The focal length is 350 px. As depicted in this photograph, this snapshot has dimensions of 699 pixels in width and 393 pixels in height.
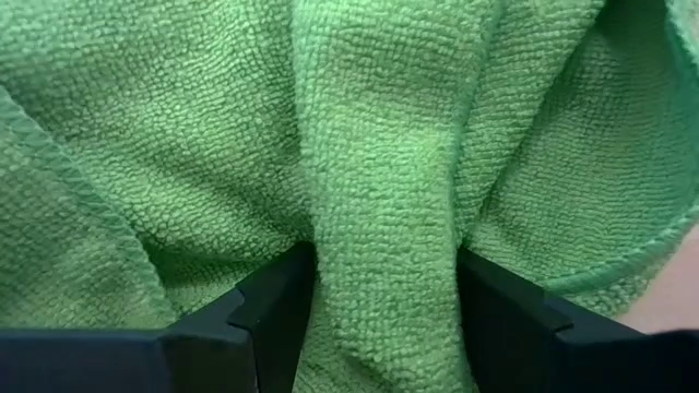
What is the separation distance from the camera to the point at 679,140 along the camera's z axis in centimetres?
8.7

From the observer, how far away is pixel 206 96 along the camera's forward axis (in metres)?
0.09

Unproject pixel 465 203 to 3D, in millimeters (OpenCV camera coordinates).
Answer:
(29, 1, 90)

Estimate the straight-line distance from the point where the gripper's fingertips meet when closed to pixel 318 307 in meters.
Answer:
0.03

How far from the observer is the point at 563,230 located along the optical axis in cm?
9.5

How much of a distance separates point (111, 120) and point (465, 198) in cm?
9.3

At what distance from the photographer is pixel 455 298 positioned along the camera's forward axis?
8.3 centimetres

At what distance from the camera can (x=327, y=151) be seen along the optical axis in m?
0.08

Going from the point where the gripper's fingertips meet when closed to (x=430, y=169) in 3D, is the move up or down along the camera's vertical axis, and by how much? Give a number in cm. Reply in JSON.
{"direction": "up", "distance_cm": 2.6}

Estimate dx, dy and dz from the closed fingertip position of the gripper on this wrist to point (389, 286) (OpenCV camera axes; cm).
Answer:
(-0.2, 0.0, -3.0)

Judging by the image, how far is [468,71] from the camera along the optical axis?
3.18 inches

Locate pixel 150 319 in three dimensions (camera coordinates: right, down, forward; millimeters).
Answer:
(-54, 32, 95)

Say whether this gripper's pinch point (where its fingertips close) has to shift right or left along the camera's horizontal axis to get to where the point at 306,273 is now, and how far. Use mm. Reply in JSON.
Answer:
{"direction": "left", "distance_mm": 22}

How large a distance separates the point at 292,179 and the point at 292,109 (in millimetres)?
18

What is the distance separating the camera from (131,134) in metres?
0.09

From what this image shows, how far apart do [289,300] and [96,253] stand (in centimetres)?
5.5

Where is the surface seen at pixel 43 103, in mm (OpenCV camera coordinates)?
(-75, -24, 85)

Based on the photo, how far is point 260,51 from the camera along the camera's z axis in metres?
0.09

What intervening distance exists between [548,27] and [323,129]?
0.06 metres

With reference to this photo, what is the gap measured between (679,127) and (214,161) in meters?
0.12

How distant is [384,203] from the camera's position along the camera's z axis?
0.260ft
